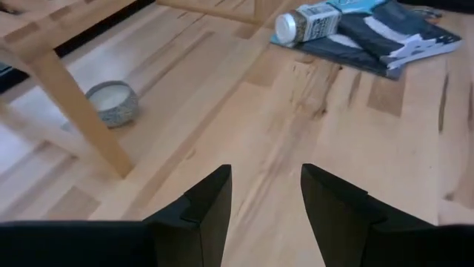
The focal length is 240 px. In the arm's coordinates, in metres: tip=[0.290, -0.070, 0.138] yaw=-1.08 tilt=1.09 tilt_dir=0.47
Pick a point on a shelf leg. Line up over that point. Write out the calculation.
Shelf leg: pixel (81, 111)
Going straight down, the gripper lands at: (246, 263)
Offset right in the picture ~ -0.137 m
Offset up in the picture ~ 0.087 m
Picture right, in the arm's axes = (cos(yaw), sin(yaw)) = (cos(-1.08), sin(-1.08)) = (0.471, -0.882)
Picture up, in the arm's axes = (-sin(yaw), cos(yaw)) = (0.882, 0.471)
Move = offset right * picture right + offset up * picture up = -0.137 * (0.471, -0.882) + 0.087 * (0.882, 0.471) = (0.012, 0.162) m
Target = tip + move = (0.290, -0.070) + (0.012, 0.162) = (0.302, 0.092) m
Length of the move = sqrt(0.012**2 + 0.162**2) = 0.162 m
Lined up before the move (within 0.02 m)? 0.162 >= 0.02, so no
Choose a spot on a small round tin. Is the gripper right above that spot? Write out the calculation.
Small round tin: pixel (111, 103)
Going straight down, the gripper lands at: (246, 263)
Offset right in the picture ~ -0.166 m
Offset up in the picture ~ 0.170 m
Picture right, in the arm's axes = (cos(yaw), sin(yaw)) = (cos(-1.08), sin(-1.08)) = (0.471, -0.882)
Picture up, in the arm's axes = (-sin(yaw), cos(yaw)) = (0.882, 0.471)
Move = offset right * picture right + offset up * picture up = -0.166 * (0.471, -0.882) + 0.170 * (0.882, 0.471) = (0.072, 0.226) m
Target = tip + move = (0.290, -0.070) + (0.072, 0.226) = (0.362, 0.156) m
Length of the move = sqrt(0.072**2 + 0.226**2) = 0.237 m
Lined up (within 0.02 m)? 0.237 >= 0.02, so no
